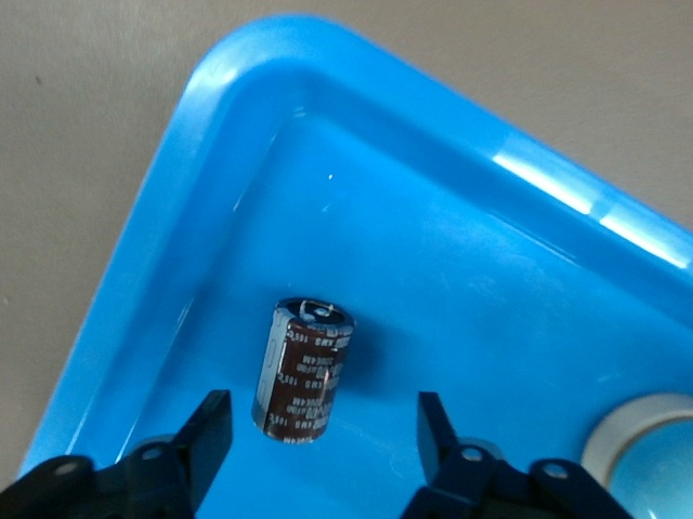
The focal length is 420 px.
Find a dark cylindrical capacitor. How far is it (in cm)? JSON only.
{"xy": [304, 370], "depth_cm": 14.3}
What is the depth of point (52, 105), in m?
0.156
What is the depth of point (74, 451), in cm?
15.2
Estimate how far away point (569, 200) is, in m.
0.128
